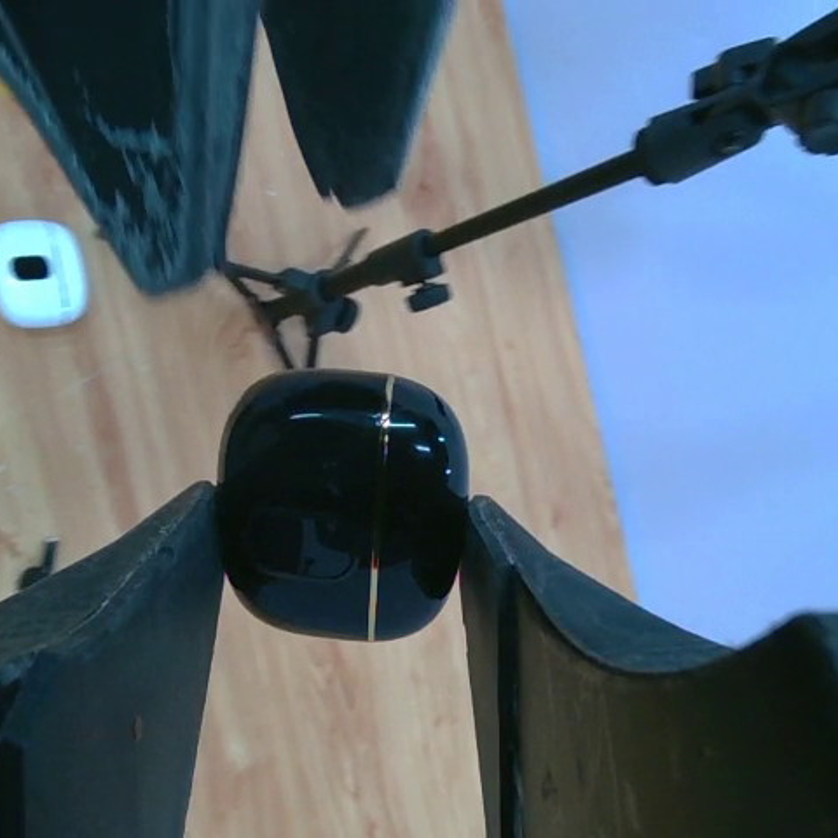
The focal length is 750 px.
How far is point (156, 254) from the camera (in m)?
0.090
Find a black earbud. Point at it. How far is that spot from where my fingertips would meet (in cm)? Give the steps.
Where the fingertips would meet: at (341, 505), depth ≈ 14.9 cm
Black earbud: at (339, 498), depth ≈ 12.4 cm
Ahead = object depth − fingertip depth = 12.4 − 14.9 = -2.5 cm
Right of the fingertips ≈ 0.1 cm
Down from the fingertips ≈ -0.4 cm
Total distance = √(ahead² + right² + down²) = √((-2.5)² + 0.1² + (-0.4)²) = 2.5 cm
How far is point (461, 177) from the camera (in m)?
0.607
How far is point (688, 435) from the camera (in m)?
0.621
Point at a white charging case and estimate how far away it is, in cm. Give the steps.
Location: (32, 252)
Edges: (36, 220), (36, 327)
Size in pixels = 327 − 220 = 107 px
Physical size ≈ 5.3 cm
Depth = focal length × physical size / size in pixels = 750 × 5.3 / 107 = 37.1 cm
